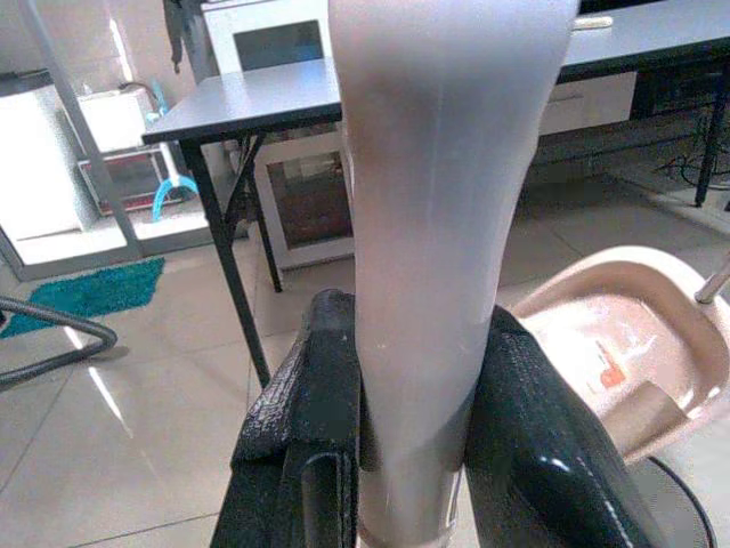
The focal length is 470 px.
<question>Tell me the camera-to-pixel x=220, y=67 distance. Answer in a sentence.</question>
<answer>Seen from the camera, pixel x=220, y=67 lies at a depth of 1129 mm.</answer>
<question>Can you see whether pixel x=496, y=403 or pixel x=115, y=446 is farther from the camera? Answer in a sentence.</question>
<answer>Between pixel x=115, y=446 and pixel x=496, y=403, the one that lies farther from the camera is pixel x=115, y=446.</answer>
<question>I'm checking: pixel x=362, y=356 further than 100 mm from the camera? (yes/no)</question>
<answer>No</answer>
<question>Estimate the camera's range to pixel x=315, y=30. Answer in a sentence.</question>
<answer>The range from the camera to pixel x=315, y=30 is 1117 mm.</answer>
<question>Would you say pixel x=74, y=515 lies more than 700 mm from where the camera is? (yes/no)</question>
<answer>Yes</answer>
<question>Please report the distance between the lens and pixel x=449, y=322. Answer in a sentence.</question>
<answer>Pixel x=449, y=322 appears at a camera distance of 63 mm.</answer>
